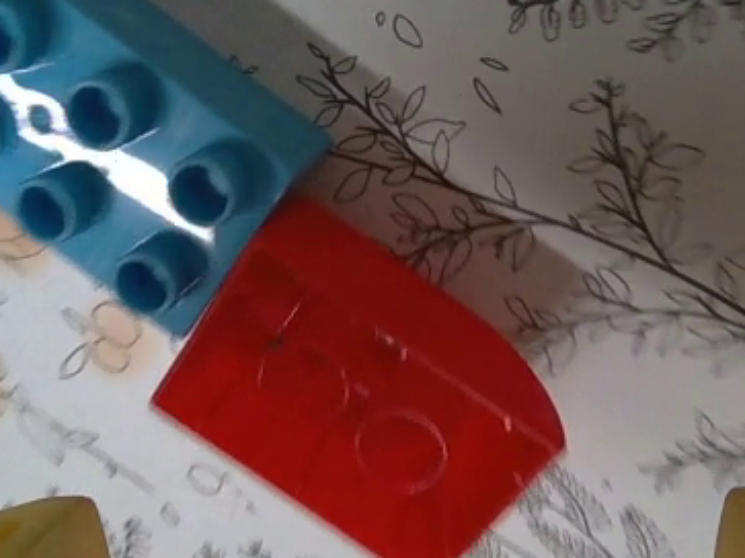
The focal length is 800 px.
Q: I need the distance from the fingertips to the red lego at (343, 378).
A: 2.2 cm.
